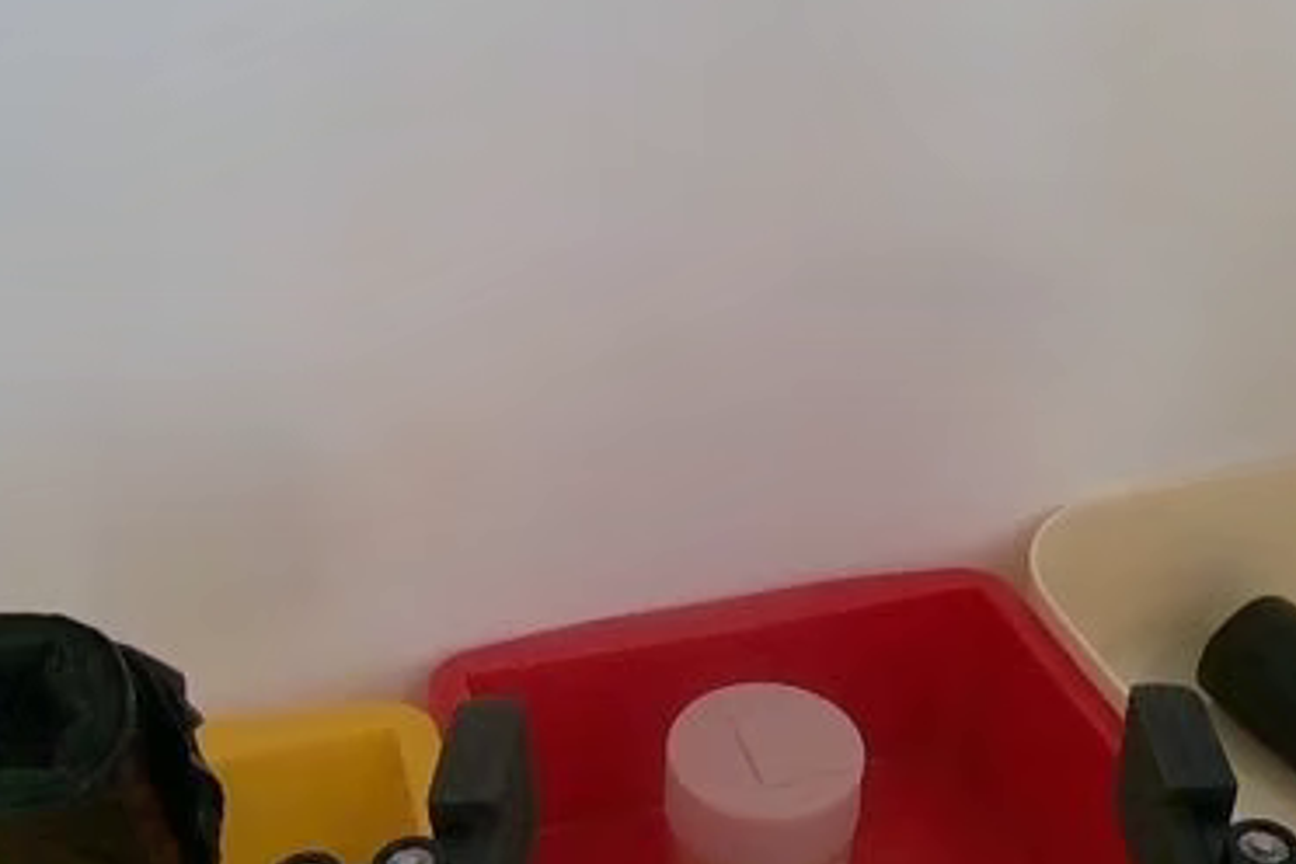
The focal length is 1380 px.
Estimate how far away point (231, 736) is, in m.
0.367
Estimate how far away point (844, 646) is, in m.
0.443
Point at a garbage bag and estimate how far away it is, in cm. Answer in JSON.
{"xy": [50, 806], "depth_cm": 21.7}
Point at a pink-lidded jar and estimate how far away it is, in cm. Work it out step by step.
Pixel: (764, 757)
Endpoints: (677, 848), (848, 848)
Size in the image = 848 - 677 = 171 px
Real size ≈ 4.4 cm
Distance = focal length · real size / size in the image = 1380 · 4.4 / 171 = 35.5 cm
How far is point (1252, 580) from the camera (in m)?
0.523
